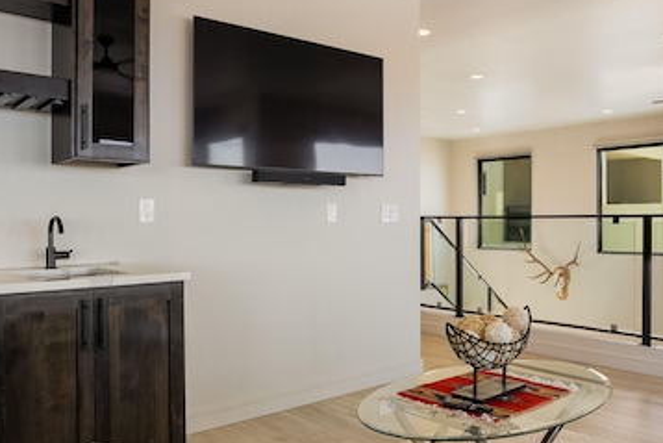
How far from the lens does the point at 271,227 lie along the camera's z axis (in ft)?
11.6

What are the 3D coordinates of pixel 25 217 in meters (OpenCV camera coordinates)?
(-1.34, -0.01, 2.62)

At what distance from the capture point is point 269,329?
11.5 ft

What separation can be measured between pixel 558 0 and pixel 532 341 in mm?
2735

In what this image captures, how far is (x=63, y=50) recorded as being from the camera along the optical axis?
258cm

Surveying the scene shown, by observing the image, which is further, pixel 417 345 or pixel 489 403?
pixel 417 345

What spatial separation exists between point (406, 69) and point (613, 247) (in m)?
3.47

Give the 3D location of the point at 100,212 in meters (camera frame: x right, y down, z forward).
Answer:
(-1.09, -0.04, 2.85)

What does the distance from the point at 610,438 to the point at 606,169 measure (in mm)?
7044

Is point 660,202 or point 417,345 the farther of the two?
point 660,202

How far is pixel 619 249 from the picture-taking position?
619 cm

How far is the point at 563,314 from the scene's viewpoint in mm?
6206

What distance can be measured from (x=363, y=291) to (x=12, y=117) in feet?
7.62

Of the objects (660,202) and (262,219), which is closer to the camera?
(262,219)

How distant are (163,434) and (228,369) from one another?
88 centimetres

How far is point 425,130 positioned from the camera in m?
10.4

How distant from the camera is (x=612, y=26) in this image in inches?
196

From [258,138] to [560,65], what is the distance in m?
4.07

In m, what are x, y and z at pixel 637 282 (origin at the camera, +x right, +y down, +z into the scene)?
(2.58, 0.52, 5.17)

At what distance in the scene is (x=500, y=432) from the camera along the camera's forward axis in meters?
1.75

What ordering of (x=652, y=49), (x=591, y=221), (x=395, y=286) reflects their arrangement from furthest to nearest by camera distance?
1. (x=591, y=221)
2. (x=652, y=49)
3. (x=395, y=286)

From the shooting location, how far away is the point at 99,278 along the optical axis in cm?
227

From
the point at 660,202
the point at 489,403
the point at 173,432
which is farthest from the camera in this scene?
the point at 660,202
